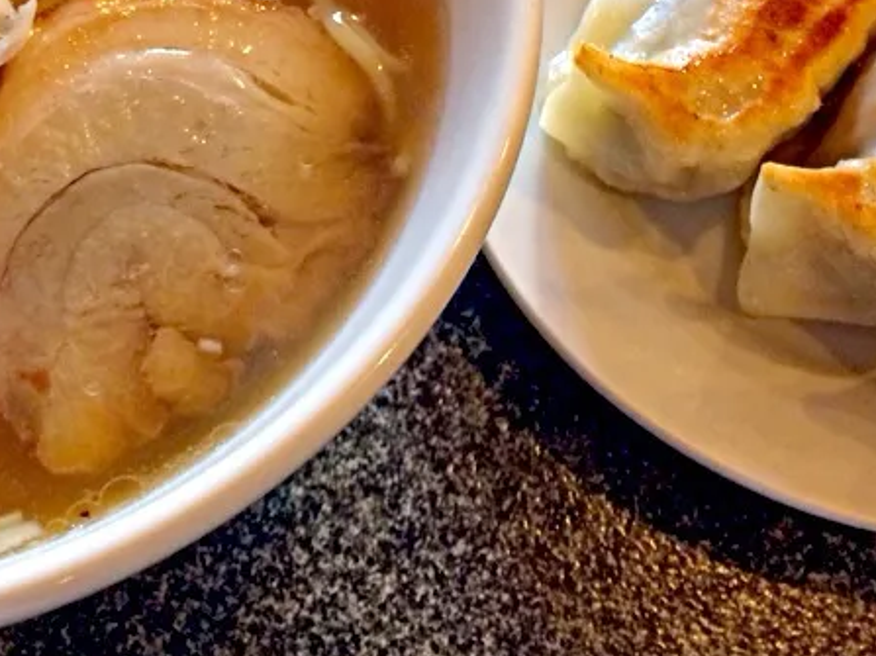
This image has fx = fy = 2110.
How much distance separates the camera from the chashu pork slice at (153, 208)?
Approx. 341 millimetres.
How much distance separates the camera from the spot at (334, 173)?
Approx. 339 millimetres.
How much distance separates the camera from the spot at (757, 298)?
Approx. 370 millimetres.
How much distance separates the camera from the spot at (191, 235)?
Approx. 338 millimetres.
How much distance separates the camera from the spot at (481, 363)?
Approx. 364 millimetres.
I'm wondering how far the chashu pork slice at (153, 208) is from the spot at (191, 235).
Approx. 8 millimetres.
